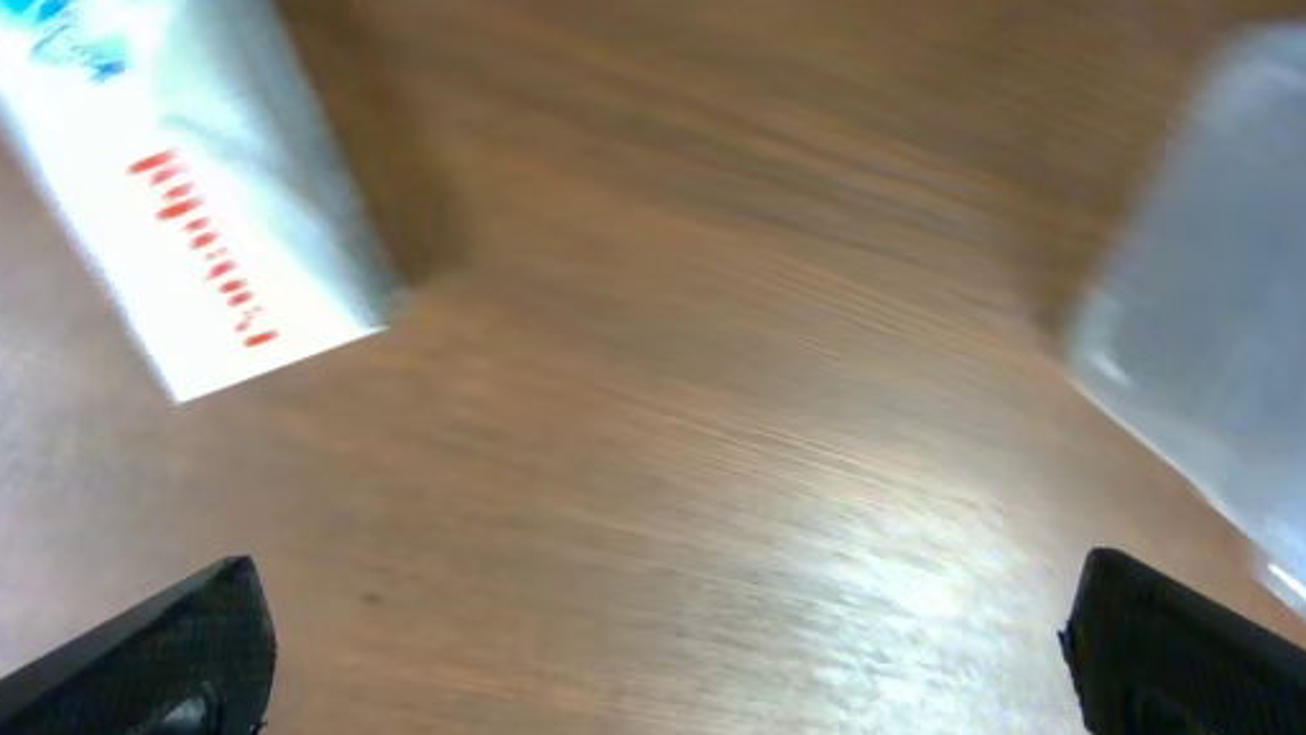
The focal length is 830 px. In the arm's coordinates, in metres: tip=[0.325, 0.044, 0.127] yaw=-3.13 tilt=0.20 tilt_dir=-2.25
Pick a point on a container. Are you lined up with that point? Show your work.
Container: pixel (1284, 325)
Going straight down, the gripper lands at: (611, 279)
Gap right in the picture ~ 0.213 m
Gap up in the picture ~ -0.021 m
Picture right, in the arm's axes = (cos(yaw), sin(yaw)) = (cos(-3.13), sin(-3.13)) = (-1.000, -0.012)
Picture up, in the arm's axes = (-sin(yaw), cos(yaw)) = (0.012, -1.000)
Move = gap right * picture right + gap up * picture up = 0.213 * (-1.000, -0.012) + (-0.021) * (0.012, -1.000) = (-0.213, 0.018) m
New position = tip + move = (0.325, 0.044) + (-0.213, 0.018) = (0.112, 0.062) m
Length of the move = sqrt((-0.213)**2 + 0.018**2) = 0.214 m
Lined up (within 0.02 m)? 0.214 >= 0.02, so no
